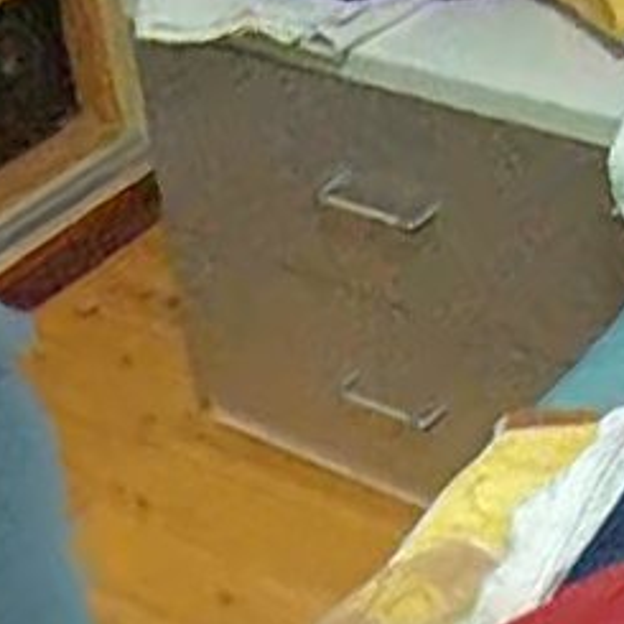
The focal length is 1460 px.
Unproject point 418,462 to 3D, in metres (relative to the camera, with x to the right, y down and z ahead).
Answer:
(0.095, 0.134, 1.295)

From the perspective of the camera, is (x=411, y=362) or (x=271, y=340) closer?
(x=411, y=362)

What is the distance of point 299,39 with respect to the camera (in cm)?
115.4

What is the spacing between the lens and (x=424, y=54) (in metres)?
1.271

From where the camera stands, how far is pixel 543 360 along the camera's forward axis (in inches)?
46.09

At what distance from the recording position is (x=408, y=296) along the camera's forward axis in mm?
1265

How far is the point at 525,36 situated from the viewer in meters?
1.194

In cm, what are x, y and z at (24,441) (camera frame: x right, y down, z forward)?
(-6.4, 2.9, 33.0)

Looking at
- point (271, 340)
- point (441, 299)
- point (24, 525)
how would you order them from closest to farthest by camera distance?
1. point (24, 525)
2. point (441, 299)
3. point (271, 340)

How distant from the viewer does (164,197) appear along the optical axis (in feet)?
4.980

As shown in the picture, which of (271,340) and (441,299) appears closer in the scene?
(441,299)

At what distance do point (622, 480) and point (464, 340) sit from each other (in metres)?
0.561

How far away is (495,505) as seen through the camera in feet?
2.425

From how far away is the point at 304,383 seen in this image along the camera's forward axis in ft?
4.647

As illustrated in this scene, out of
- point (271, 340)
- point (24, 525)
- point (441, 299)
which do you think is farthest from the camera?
point (271, 340)

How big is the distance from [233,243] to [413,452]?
0.971 ft

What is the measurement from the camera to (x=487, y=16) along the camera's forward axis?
4.023ft

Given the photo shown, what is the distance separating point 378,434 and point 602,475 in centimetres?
67.1

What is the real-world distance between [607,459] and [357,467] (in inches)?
27.43

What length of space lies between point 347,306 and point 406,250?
0.099 meters

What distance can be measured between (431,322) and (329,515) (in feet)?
1.002

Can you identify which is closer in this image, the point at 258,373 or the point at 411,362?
the point at 411,362

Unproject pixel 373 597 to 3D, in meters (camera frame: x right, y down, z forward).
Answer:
(0.030, 0.139, 0.705)
